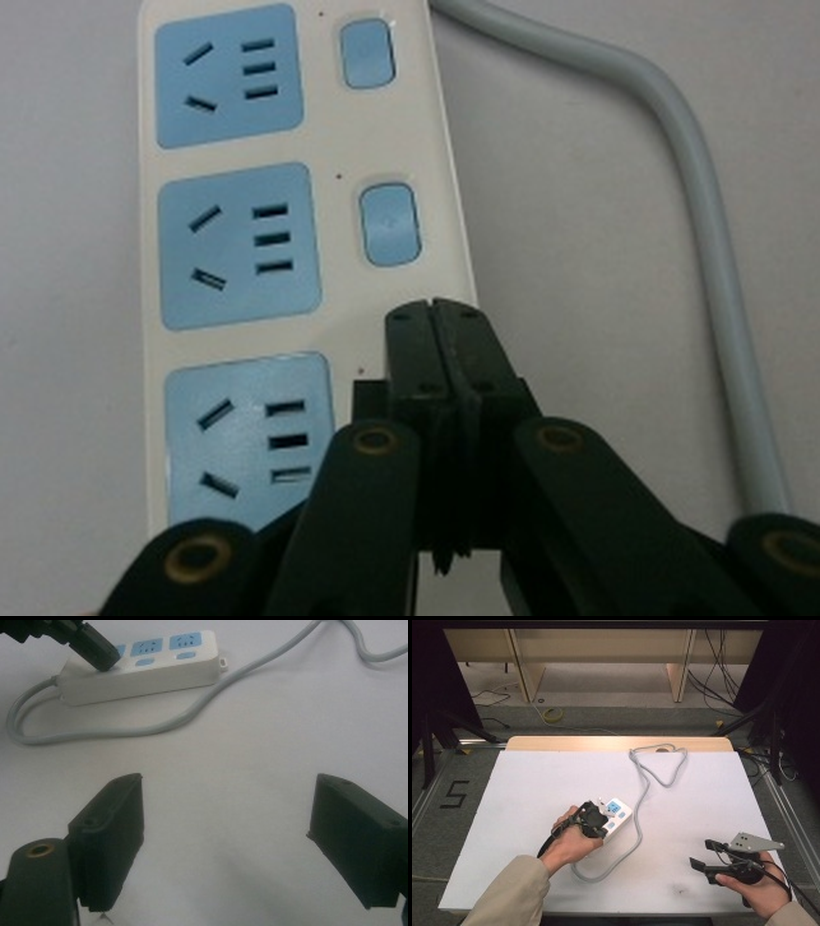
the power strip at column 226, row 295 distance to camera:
12.0 cm.
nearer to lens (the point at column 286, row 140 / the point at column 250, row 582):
The point at column 250, row 582.
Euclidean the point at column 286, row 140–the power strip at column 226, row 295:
3.8 cm.
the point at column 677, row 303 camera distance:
14.3 cm.
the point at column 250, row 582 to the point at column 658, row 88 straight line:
15.1 cm.
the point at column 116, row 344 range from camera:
14.9 cm.
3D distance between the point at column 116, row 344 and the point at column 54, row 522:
4.7 cm.
